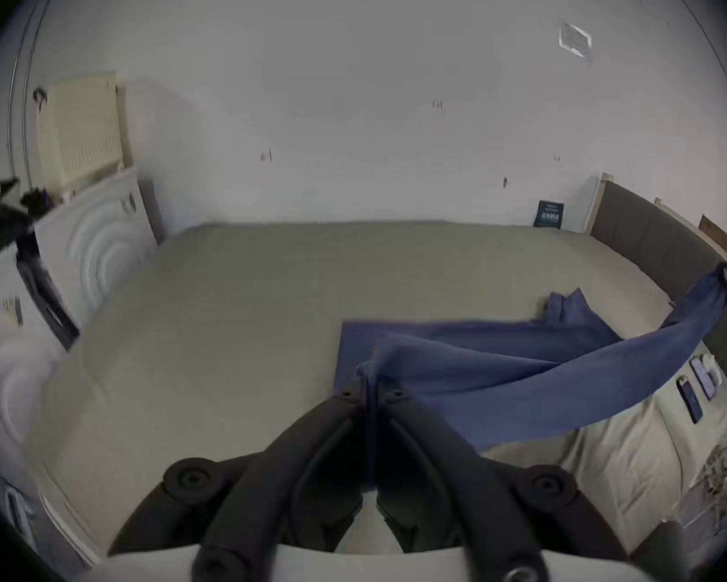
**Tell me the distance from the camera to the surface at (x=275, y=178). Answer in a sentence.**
The surface at (x=275, y=178) has a depth from the camera of 87.5 centimeters.

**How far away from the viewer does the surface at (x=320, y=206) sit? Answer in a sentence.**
Relative to the camera, the surface at (x=320, y=206) sits at a depth of 95.0 centimeters.

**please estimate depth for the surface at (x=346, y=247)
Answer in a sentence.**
The surface at (x=346, y=247) sits 74.6 centimeters from the camera.

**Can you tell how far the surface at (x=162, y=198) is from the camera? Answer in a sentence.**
The scene depth at the surface at (x=162, y=198) is 89.1 centimeters.

